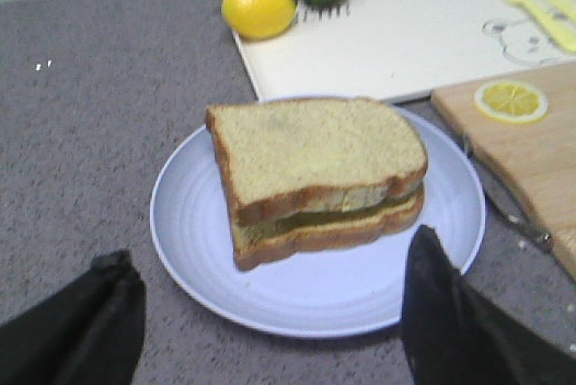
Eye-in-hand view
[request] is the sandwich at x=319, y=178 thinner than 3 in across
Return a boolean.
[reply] false
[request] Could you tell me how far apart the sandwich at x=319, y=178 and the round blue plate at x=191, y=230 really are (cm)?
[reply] 10 cm
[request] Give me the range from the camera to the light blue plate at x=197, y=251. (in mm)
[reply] 362 mm
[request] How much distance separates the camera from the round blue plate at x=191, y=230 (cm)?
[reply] 38 cm
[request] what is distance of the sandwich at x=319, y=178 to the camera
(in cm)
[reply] 33 cm
